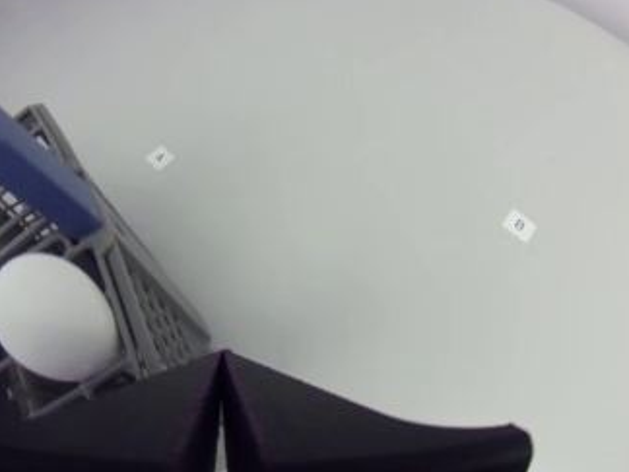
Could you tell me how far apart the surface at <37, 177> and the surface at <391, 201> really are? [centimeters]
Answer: Close to 19.4 centimeters.
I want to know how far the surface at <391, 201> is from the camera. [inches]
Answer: Close to 10.0 inches.
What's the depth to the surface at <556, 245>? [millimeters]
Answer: The surface at <556, 245> sits about 230 millimeters away.
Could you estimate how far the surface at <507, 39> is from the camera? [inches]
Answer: It's about 12.5 inches away.
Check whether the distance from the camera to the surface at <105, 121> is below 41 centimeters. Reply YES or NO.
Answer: YES.
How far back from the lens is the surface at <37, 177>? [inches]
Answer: Approximately 3.8 inches.
